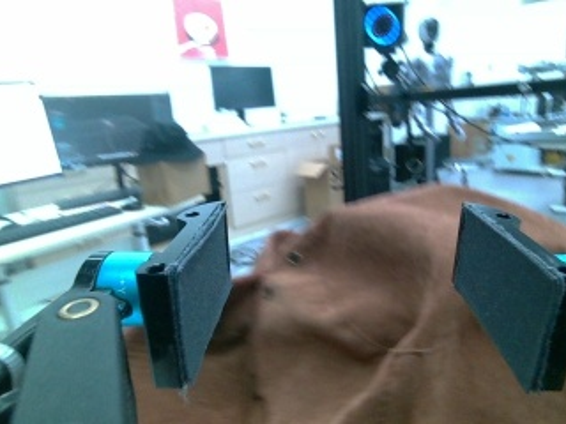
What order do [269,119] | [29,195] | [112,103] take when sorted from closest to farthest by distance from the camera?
[112,103]
[29,195]
[269,119]

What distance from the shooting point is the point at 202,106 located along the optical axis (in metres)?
3.39

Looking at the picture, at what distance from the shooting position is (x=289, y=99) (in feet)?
12.56

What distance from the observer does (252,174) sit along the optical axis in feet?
10.29

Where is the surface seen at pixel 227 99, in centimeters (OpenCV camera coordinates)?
(-48.2, -98.7, 340.7)

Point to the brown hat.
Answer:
(374, 338)

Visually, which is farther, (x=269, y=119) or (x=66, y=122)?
(x=269, y=119)

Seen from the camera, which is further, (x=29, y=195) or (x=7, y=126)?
(x=29, y=195)

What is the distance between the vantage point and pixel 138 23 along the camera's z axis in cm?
299.4

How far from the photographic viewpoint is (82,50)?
2.79 meters

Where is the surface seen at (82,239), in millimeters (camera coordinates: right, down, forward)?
(-649, 89, 1284)

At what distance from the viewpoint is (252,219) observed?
10.499 feet

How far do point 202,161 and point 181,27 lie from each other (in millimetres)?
2031

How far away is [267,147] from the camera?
3.19 metres

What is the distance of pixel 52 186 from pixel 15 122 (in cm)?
88.8

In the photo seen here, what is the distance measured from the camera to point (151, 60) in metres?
3.09

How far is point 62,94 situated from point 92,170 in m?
0.82

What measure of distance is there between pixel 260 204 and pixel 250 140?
1.740ft
